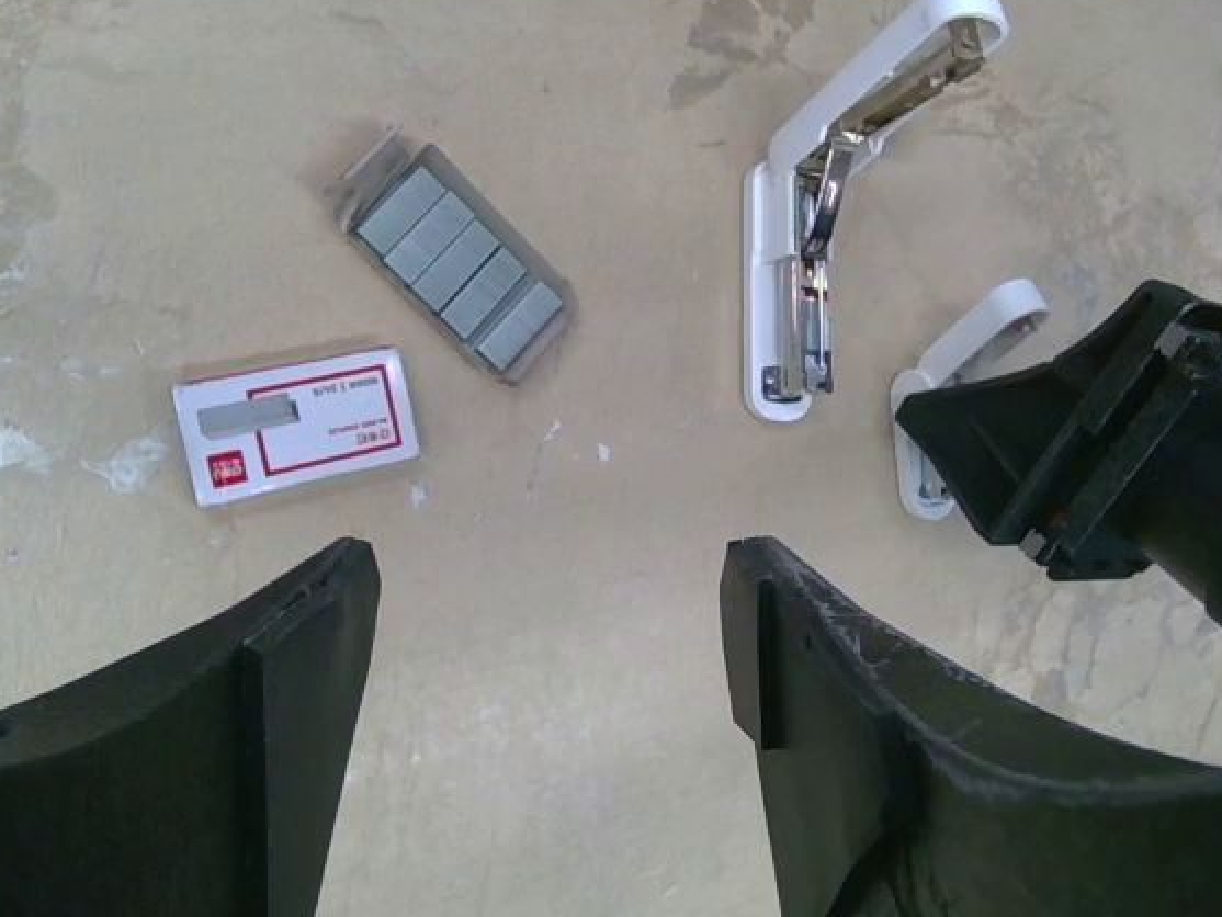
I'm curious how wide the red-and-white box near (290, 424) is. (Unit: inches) 1.4 inches
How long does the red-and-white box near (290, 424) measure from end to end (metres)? 0.067 metres
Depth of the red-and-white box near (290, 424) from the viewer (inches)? 11.3 inches
